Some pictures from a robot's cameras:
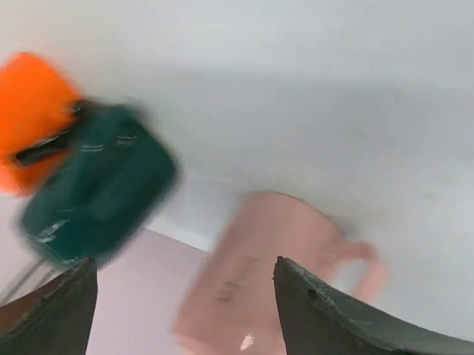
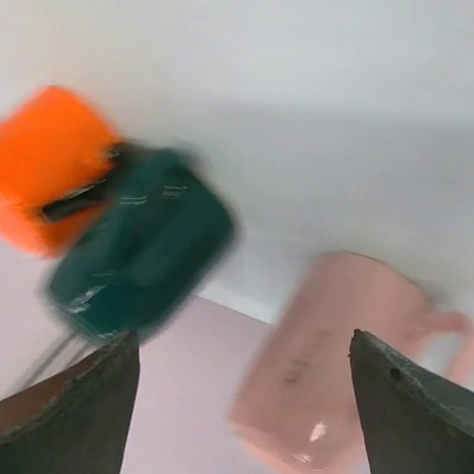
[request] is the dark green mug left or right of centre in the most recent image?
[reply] left
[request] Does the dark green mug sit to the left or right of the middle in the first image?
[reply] left
